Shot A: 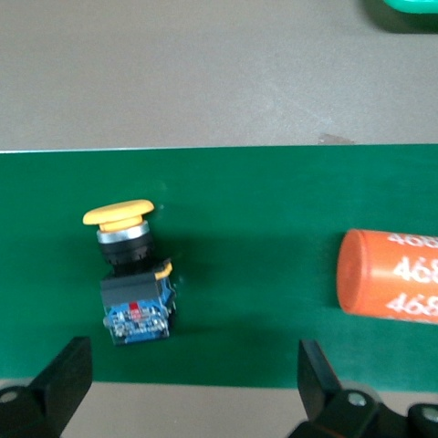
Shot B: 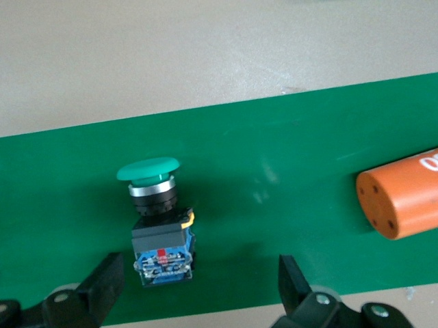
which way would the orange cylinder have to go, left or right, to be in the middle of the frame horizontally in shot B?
Left

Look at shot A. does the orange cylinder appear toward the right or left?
Right

